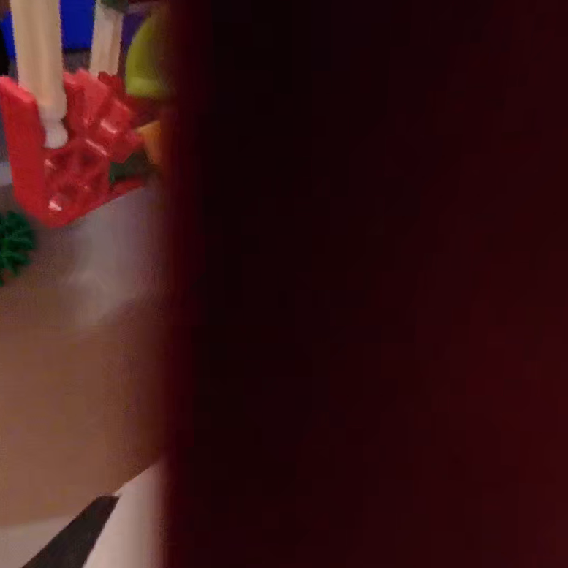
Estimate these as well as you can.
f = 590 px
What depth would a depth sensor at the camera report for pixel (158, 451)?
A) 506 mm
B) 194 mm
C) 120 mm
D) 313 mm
B)

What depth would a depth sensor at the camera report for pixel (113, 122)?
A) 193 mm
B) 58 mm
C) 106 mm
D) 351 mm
C)

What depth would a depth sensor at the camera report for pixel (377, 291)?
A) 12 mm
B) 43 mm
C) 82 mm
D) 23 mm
B)

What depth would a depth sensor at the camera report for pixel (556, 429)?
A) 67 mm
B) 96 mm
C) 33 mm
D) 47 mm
D)

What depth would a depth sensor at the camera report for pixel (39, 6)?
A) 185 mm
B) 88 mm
B)

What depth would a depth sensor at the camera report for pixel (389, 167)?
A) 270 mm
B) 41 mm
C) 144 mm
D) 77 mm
B)

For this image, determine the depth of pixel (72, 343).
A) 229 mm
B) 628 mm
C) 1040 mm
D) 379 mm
A)

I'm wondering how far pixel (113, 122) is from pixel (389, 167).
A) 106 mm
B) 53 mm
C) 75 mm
C)

